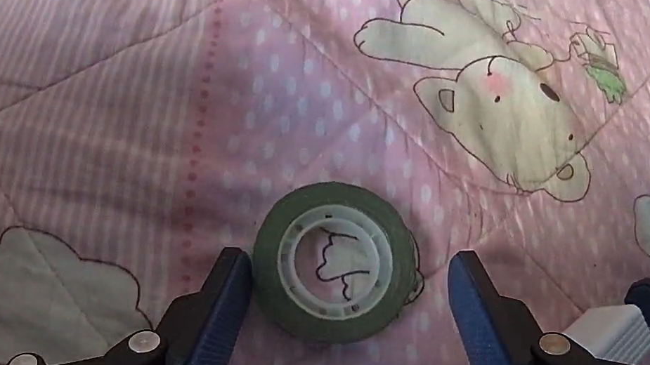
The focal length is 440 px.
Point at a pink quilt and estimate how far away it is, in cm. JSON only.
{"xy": [170, 12], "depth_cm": 15.0}
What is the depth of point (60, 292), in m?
0.101
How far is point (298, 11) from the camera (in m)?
0.164
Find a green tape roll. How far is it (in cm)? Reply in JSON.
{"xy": [361, 300], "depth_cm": 12.1}
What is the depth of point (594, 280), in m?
0.147
